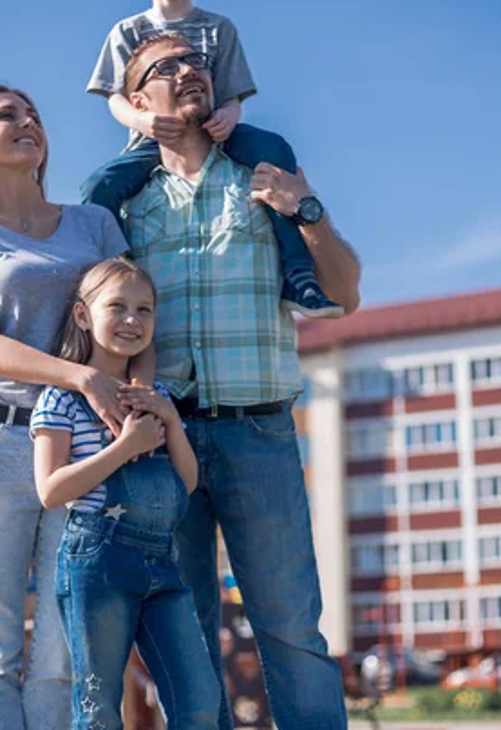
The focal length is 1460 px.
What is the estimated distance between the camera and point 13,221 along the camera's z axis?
4.38 meters

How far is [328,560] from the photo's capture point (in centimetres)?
6443

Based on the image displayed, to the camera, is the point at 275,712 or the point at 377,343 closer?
the point at 275,712

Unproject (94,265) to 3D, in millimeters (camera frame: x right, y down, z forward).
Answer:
(-447, -286, 4193)

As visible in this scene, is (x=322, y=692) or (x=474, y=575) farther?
(x=474, y=575)

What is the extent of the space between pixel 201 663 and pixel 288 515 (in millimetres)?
545

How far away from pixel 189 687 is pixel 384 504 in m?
61.3

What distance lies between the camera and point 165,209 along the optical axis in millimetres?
4450

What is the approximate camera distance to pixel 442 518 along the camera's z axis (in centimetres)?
6340

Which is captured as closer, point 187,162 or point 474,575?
point 187,162

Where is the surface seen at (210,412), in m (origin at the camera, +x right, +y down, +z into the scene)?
(-0.12, 0.14, 4.22)

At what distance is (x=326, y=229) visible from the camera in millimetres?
4319

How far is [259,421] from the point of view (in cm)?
425

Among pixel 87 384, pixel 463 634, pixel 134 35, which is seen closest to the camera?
pixel 87 384

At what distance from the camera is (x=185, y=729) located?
150 inches

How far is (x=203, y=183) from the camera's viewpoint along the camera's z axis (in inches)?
175

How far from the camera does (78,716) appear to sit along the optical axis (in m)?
3.78

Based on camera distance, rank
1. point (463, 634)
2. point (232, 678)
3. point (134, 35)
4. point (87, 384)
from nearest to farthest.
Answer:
point (87, 384), point (134, 35), point (232, 678), point (463, 634)

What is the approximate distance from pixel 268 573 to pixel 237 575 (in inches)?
4.1

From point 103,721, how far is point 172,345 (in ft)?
3.65

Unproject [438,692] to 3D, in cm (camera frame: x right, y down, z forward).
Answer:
(324, 565, 2516)

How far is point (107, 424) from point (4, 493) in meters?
0.42

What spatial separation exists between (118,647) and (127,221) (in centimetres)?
138
